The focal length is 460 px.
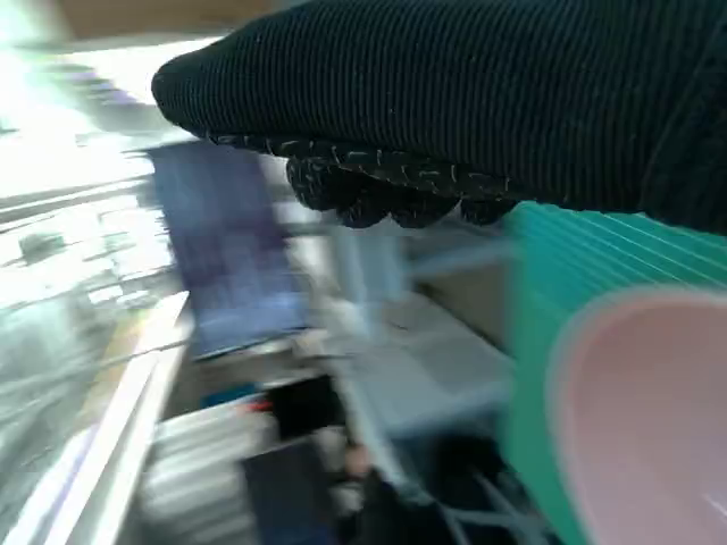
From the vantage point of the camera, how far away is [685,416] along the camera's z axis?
23.6cm

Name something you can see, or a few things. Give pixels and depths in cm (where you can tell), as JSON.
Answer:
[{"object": "bowl", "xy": [648, 421], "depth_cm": 24.7}, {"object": "glove", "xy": [477, 102]}]

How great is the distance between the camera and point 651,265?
313 millimetres

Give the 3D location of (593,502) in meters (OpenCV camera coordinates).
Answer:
(0.131, 0.131, 0.257)

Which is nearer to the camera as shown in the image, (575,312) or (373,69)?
(373,69)

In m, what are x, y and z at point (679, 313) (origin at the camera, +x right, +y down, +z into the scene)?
(0.147, 0.020, 0.210)

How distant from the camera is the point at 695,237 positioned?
0.907 ft

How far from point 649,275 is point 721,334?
0.120 metres

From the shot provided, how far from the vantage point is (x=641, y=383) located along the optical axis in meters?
0.243

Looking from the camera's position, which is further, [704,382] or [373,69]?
[704,382]

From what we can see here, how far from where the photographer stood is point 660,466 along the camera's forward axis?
0.247 m

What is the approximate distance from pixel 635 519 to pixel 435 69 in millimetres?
284

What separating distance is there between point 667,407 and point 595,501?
0.067 m

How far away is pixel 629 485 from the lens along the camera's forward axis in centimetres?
25.2

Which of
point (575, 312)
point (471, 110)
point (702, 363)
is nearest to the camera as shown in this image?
point (471, 110)

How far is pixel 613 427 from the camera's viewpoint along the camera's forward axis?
0.836 ft

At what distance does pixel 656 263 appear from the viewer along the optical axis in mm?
309

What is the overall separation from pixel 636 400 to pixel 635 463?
0.123ft
